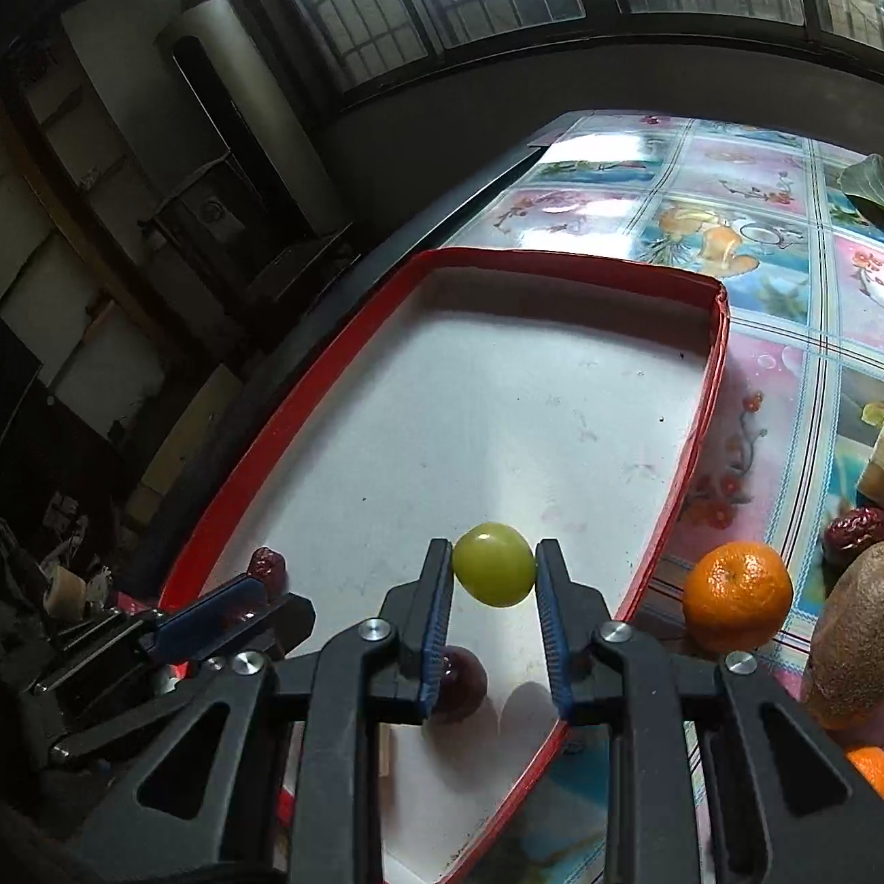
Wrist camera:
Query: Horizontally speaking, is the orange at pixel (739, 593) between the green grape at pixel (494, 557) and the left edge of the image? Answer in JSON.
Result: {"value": "no"}
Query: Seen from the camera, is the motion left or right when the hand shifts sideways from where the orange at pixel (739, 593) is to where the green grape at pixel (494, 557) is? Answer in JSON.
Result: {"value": "left"}
